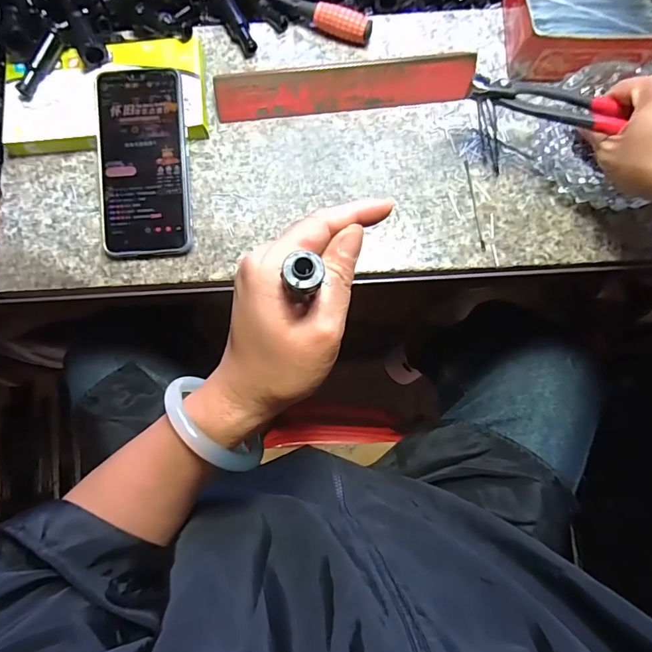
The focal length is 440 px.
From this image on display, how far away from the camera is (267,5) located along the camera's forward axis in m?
0.415

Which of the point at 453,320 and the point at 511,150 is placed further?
the point at 453,320

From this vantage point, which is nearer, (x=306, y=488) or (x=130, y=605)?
(x=130, y=605)

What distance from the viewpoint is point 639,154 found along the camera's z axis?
1.042 ft

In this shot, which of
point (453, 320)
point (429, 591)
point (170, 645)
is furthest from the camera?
point (453, 320)

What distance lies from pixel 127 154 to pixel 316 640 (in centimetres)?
37.5

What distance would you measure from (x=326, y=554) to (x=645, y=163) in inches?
13.31

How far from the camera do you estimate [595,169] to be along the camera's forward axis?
0.365m

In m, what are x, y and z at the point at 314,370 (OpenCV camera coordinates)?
(-0.006, 0.021, 0.213)

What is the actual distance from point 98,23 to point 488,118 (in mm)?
374

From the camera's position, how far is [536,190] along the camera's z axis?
1.291 ft

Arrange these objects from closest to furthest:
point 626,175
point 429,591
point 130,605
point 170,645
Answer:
point 170,645, point 130,605, point 429,591, point 626,175

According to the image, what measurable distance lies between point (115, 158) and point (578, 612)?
0.467 meters

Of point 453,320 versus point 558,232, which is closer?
point 558,232

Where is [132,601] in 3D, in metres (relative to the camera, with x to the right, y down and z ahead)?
(-0.113, 0.160, 0.249)

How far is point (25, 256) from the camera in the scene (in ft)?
1.206

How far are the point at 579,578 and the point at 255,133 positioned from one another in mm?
420

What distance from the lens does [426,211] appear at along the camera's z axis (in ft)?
1.266

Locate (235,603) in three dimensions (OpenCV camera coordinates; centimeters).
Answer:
(-4.6, 13.9, 21.8)

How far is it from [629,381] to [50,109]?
127.9 cm

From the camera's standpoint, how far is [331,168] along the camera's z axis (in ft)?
1.286

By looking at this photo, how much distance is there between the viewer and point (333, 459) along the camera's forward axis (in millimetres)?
453

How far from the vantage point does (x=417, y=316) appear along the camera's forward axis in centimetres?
90.9
